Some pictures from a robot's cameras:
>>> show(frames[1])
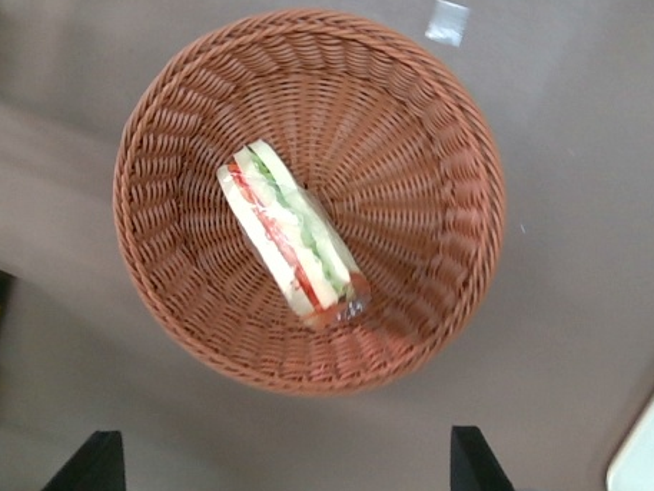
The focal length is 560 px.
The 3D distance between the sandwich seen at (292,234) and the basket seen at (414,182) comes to 123 mm.
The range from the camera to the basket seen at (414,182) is 446 mm.
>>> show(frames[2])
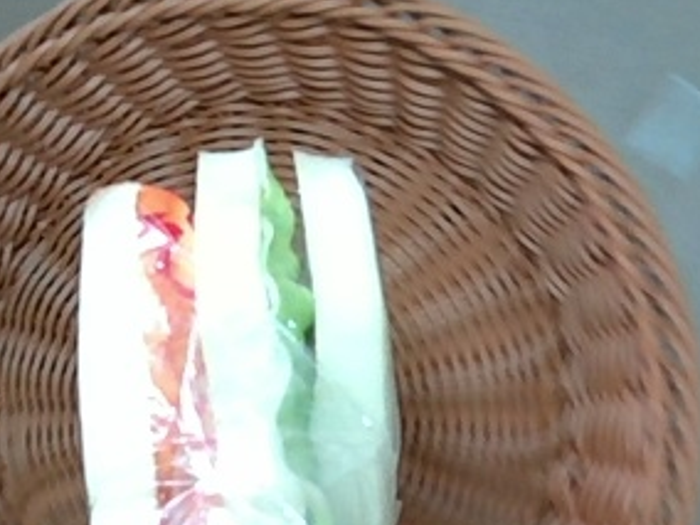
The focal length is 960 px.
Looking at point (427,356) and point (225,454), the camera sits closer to point (225,454).
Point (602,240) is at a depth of 298 mm.
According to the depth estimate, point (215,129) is 352 mm from the camera.
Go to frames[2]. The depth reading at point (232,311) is 141 mm.
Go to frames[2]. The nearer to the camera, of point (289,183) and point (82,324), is point (82,324).
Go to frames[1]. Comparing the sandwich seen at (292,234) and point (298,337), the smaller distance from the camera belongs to the sandwich seen at (292,234).
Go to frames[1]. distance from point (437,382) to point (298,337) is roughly 134 mm
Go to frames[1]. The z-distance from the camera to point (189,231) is 470 mm.
